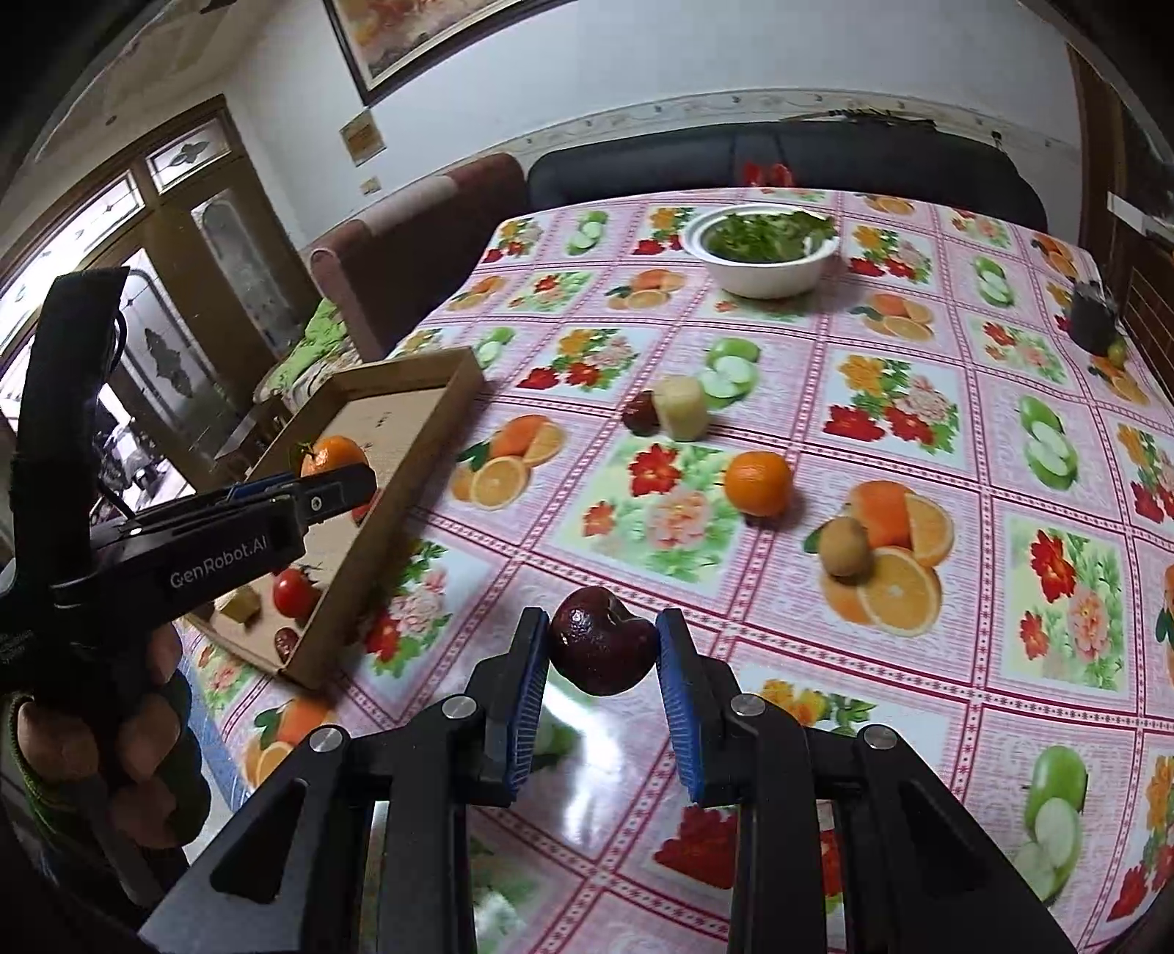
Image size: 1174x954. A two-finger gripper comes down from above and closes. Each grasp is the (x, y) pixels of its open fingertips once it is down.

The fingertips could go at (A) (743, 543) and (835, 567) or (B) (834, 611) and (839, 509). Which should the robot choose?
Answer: B

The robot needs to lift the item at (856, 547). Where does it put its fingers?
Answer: [[797, 543], [886, 571]]

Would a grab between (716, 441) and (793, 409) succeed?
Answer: No

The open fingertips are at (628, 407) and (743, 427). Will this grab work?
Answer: No

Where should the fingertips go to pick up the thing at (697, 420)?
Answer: [[642, 426], [724, 412]]

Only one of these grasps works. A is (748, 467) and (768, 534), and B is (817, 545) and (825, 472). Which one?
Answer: A

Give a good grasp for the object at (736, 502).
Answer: [[708, 497], [808, 503]]

